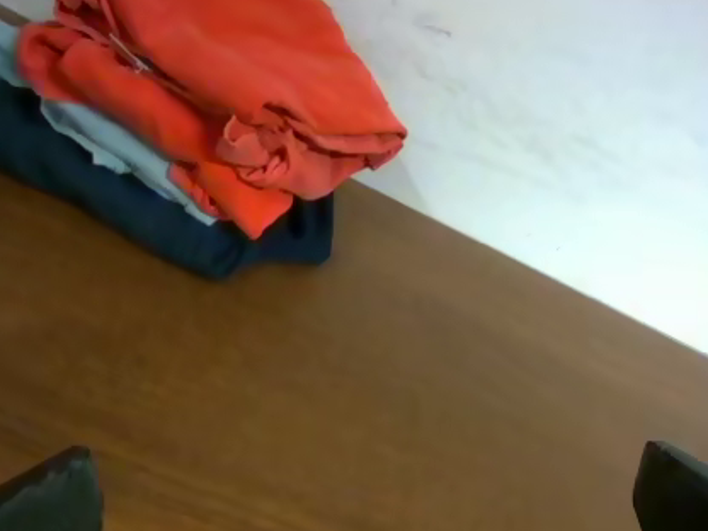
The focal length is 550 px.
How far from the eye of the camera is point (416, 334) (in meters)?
0.42

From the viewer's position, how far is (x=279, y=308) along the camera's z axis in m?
0.38

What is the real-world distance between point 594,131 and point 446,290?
21.4 centimetres

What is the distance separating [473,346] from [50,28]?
0.36m

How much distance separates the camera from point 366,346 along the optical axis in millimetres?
382

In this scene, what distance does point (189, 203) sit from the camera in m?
0.35

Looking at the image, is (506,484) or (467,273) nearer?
(506,484)

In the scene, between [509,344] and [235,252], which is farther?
[509,344]

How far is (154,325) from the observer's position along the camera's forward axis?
31.8cm

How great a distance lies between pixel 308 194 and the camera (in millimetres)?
392

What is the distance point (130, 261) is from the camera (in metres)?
0.35

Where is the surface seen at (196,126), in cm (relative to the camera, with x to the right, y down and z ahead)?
(-9.1, -8.1, 32.6)

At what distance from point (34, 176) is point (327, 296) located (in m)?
0.21

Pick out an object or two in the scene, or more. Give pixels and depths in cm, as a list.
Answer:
- shirt (235, 57): 32.2 cm

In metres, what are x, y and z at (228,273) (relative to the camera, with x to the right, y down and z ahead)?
(-0.082, 0.005, 0.365)

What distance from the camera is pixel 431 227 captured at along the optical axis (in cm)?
57.8

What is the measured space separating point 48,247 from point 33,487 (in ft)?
0.96

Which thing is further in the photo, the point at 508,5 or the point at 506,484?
the point at 508,5
